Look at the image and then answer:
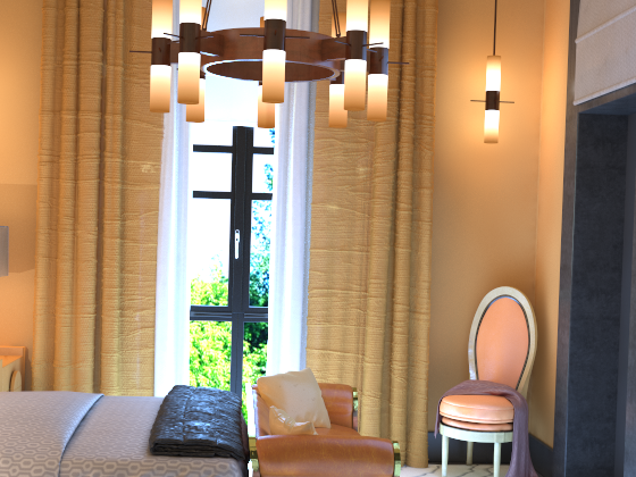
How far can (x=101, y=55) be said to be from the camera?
6.08 m

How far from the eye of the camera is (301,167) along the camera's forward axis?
6211 mm

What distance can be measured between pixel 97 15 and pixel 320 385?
8.47ft

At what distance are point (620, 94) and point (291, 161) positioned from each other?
206 cm

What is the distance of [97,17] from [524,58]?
2.68 metres

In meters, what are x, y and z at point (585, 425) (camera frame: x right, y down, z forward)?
(1.51, 1.06, 5.69)

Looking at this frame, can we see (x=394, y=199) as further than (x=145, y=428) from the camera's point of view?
Yes

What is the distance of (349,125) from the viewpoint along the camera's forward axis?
6239mm

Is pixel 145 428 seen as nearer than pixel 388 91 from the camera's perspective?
Yes

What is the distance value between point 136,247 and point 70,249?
0.39 metres

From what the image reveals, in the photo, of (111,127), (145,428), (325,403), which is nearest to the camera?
(145,428)

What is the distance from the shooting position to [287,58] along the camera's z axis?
4163 millimetres

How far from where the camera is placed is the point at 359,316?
20.6ft

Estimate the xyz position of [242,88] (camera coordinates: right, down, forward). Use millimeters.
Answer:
(-490, -975, 6555)

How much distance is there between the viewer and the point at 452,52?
21.1 feet

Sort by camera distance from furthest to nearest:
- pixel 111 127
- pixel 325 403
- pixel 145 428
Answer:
1. pixel 111 127
2. pixel 325 403
3. pixel 145 428

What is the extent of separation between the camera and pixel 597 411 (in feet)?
18.7

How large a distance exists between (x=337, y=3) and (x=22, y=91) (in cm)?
202

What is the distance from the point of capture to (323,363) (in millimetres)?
6244

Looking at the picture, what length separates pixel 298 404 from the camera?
17.2ft

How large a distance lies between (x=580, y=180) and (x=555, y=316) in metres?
0.88

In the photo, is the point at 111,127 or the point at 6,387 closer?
the point at 6,387

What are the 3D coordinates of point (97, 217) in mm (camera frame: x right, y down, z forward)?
(-1336, -126, 6084)
